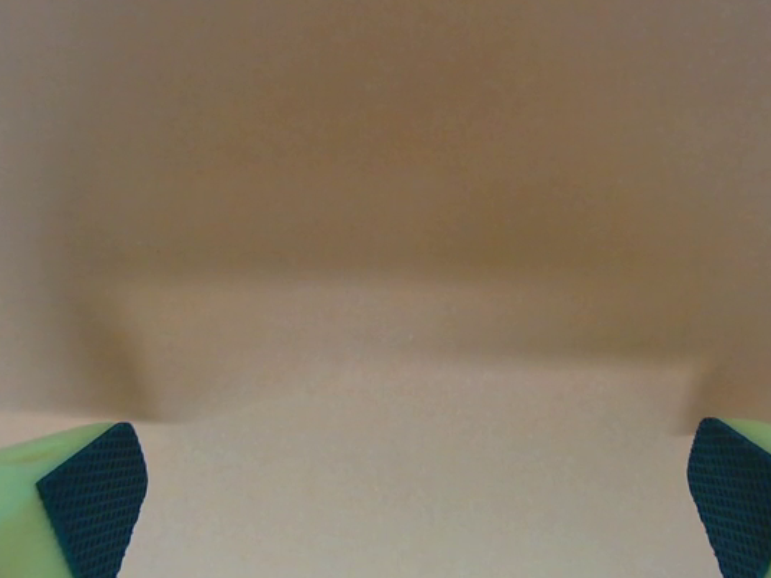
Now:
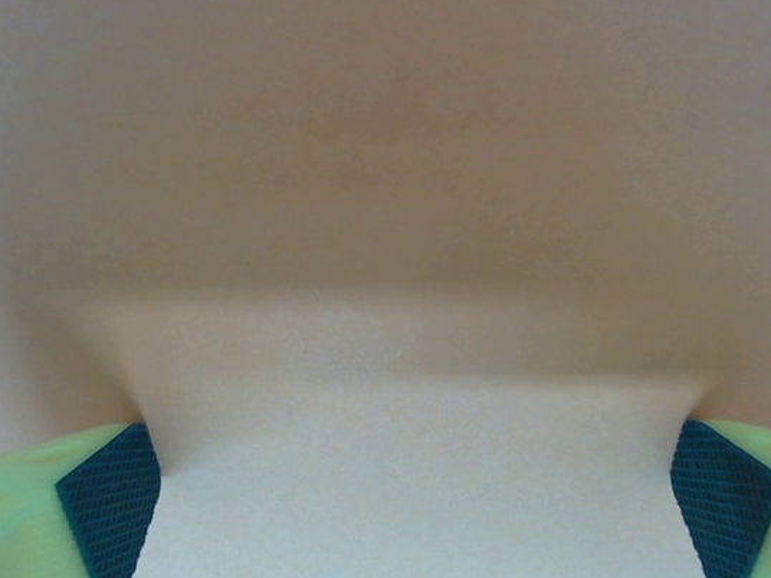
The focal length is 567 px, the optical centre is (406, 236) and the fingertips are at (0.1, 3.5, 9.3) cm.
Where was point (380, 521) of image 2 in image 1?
[395, 503]
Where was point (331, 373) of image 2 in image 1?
[348, 354]
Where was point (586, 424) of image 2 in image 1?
[583, 405]
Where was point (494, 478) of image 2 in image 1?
[500, 458]
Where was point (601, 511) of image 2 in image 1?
[602, 492]
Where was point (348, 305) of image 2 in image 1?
[362, 286]
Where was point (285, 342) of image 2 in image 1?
[306, 324]
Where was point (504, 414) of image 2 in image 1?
[507, 395]
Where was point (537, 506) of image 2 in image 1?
[542, 487]
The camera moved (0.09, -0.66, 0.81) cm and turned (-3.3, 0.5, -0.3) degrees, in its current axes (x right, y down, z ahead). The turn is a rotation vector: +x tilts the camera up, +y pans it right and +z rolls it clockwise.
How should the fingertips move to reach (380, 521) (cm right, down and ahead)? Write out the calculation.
In image 1: (395, 503)
Lens distortion: small
Corrected for the turn = (395, 503) rotated by (3.3, -0.5, 0.3) degrees = (389, 464)
Shift in y = 464 - 521 = -57 px
Pixels from centre = 464 - 236 = 228 px
Depth = (focal length * move down - pixels from centre * move ahead) / shift = (567 * (-0.66) - 228 * 0.81) / (-57) = (-374.22 - 184.68) / (-57) = -558.9 / (-57) = 9.8 cm
Right of the camera = (x - centre x) * depth / focal length = (380 - 406) * 9.8 / 567 = -0.4 cm
Down from the camera = (y - centre y) * depth / focal length = (521 - 236) * 9.8 / 567 = 4.9 cm
Offset = (right, down, depth) - fingertips = (-0.4, 4.9, 9.8) - (0.1, 3.5, 9.3) = (-0.5, 1.4, 0.5) cm
Would closing now pinch that exact spot? maybe
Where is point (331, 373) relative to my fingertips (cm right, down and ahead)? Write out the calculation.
In image 1: (348, 354)
Lens distortion: small
Corrected for the turn = (348, 354) rotated by (3.3, -0.5, 0.3) degrees = (343, 320)
Shift in y = 320 - 373 = -53 px
Pixels from centre = 320 - 236 = 84 px
Depth = (focal length * move down - pixels from centre * move ahead) / shift = (567 * (-0.66) - 84 * 0.81) / (-53) = (-374.22 - 68.04) / (-53) = -442.26 / (-53) = 8.3 cm
Right of the camera = (x - centre x) * depth / focal length = (331 - 406) * 8.3 / 567 = -1.1 cm
Down from the camera = (y - centre y) * depth / focal length = (373 - 236) * 8.3 / 567 = 2.0 cm
Offset = (right, down, depth) - fingertips = (-1.1, 2.0, 8.3) - (0.1, 3.5, 9.3) = (-1.2, -1.5, -1.0) cm
Would closing now pinch that exact spot? maybe
